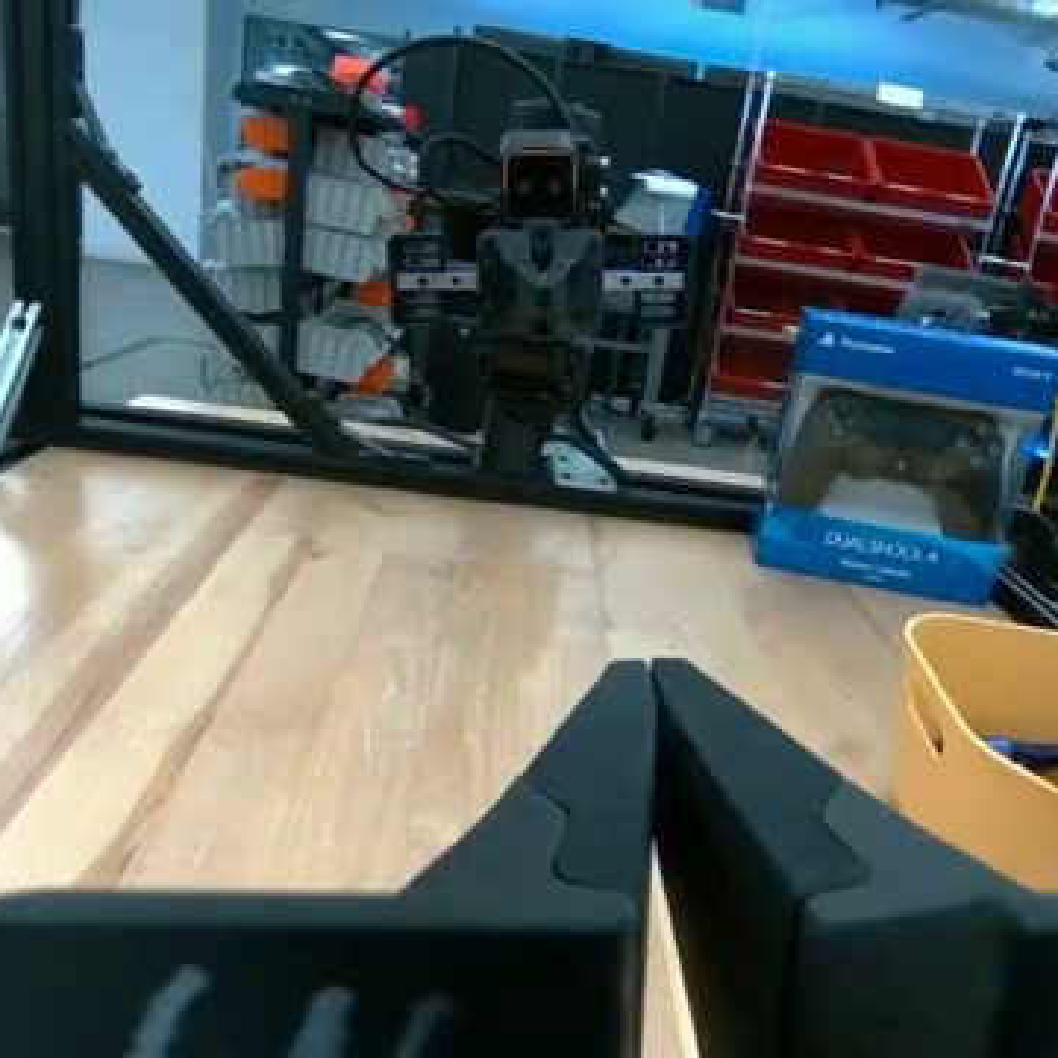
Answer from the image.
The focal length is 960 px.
Let's figure out how wide the blue game-controller box is. Use a full sentence.
Answer: The physical width of the blue game-controller box comes out to 170 mm.
At what distance from the camera does the blue game-controller box appear? Use a full sentence.
Answer: The depth of the blue game-controller box is 647 mm.
